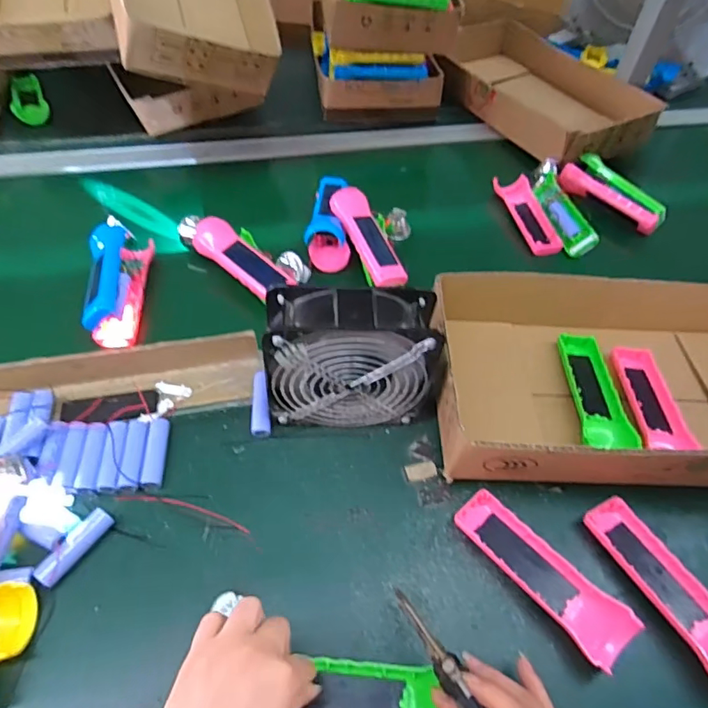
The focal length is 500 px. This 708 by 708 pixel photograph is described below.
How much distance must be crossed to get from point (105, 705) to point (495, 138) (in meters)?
0.96

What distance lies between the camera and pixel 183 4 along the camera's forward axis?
80.0 cm

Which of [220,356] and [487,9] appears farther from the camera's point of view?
[487,9]

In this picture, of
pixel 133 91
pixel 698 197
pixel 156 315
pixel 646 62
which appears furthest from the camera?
pixel 698 197

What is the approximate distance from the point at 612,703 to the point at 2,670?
0.46m

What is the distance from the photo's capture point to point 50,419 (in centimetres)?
48.6

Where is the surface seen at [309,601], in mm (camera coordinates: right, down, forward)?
(-37, 204, 412)

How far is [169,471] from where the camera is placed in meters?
0.47

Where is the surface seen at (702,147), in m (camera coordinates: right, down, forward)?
(0.792, -0.468, 1.138)

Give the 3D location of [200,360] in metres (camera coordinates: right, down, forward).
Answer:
(-0.163, 0.006, 0.532)

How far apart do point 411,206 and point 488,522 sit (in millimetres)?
741

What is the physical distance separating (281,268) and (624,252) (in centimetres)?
53.8

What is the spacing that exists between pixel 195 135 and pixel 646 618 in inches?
35.76

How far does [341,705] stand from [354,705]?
11mm

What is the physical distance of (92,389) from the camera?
1.672 feet

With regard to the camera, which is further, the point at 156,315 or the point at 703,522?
the point at 156,315

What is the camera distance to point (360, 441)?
502mm

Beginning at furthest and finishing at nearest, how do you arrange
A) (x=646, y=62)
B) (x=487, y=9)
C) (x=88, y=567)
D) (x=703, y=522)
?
(x=487, y=9) > (x=646, y=62) > (x=703, y=522) > (x=88, y=567)

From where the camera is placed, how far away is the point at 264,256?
626 millimetres

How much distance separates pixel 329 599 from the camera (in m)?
0.41

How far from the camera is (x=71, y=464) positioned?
0.46m

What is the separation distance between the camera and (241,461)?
48.5cm
